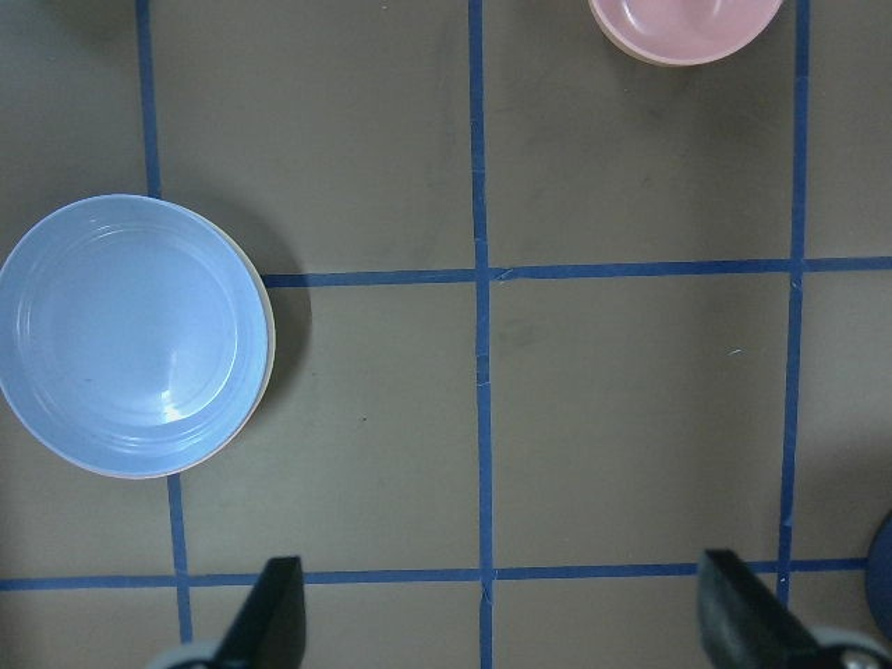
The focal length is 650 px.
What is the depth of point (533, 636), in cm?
52.7
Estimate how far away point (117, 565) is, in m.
0.526
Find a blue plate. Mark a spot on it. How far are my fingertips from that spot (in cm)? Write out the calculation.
Where the fingertips would meet: pixel (496, 567), depth: about 16.0 cm
Blue plate: pixel (133, 335), depth: about 49.7 cm
Forward = object depth - fingertip depth = 49.7 - 16.0 = 33.7 cm
Right of the fingertips: about -25.4 cm
Down from the fingertips: about -5.7 cm
Total distance = sqrt(forward^2 + right^2 + down^2) = sqrt(33.7^2 + (-25.4)^2 + (-5.7)^2) = 42.6 cm
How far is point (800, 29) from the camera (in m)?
0.471
